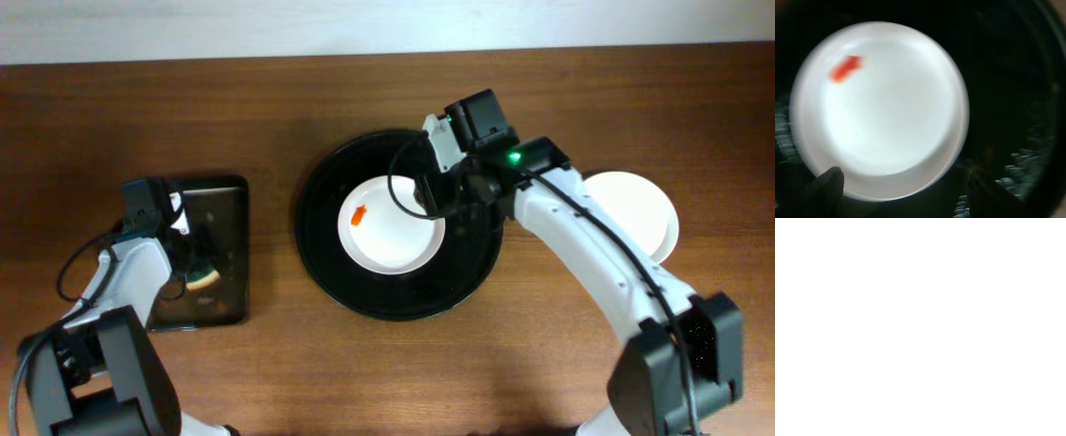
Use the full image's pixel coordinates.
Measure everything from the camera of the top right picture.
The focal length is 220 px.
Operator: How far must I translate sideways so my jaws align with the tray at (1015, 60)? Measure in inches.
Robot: right 4.5 inches
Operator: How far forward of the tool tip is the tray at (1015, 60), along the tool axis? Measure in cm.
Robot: approximately 14.6 centimetres
